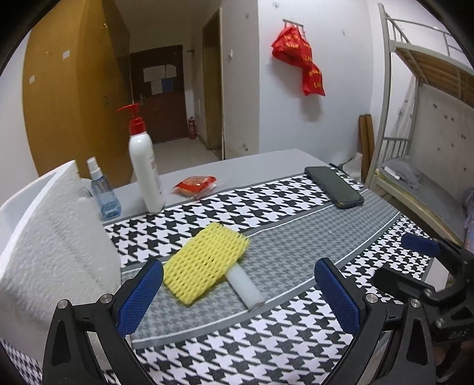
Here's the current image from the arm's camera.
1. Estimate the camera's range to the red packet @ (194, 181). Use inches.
14.1 inches
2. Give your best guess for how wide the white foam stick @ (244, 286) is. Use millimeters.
22 millimeters
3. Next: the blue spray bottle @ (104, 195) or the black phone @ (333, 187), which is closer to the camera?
the blue spray bottle
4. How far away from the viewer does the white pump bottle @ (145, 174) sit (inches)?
10.6 inches
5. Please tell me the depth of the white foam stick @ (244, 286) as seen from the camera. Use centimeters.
19.1 centimeters
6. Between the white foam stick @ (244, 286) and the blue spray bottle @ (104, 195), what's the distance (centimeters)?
29.9 centimeters
